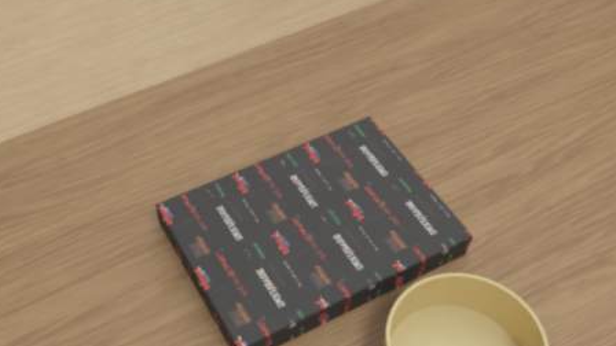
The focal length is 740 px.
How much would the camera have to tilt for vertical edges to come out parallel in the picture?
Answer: 50°
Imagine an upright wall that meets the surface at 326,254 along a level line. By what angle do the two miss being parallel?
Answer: 90°
